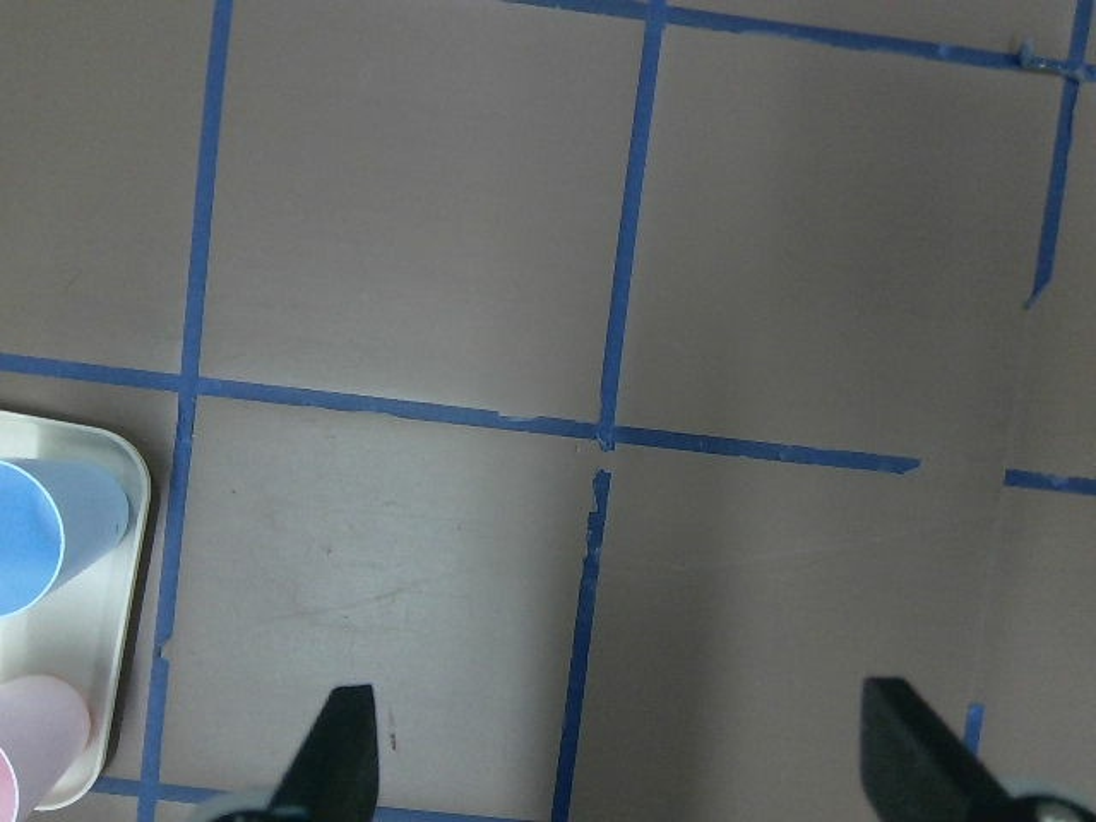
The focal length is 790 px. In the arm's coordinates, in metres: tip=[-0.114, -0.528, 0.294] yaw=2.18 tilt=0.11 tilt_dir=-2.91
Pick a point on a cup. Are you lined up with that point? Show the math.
Cup: pixel (62, 509)
Where the gripper would land: (558, 507)
Offset right in the picture ≈ -0.237 m
Offset up in the picture ≈ 0.014 m
Picture right, in the arm's axes = (cos(yaw), sin(yaw)) = (cos(2.18), sin(2.18)) = (-0.572, 0.820)
Picture up, in the arm's axes = (-sin(yaw), cos(yaw)) = (-0.820, -0.572)
Move = offset right * picture right + offset up * picture up = -0.237 * (-0.572, 0.820) + 0.014 * (-0.820, -0.572) = (0.124, -0.202) m
Goal = tip + move = (-0.114, -0.528) + (0.124, -0.202) = (0.010, -0.730) m
Distance to move = sqrt(0.124^2 + (-0.202)^2) = 0.237 m
Lined up (within 0.02 m)? 0.237 >= 0.02, so no
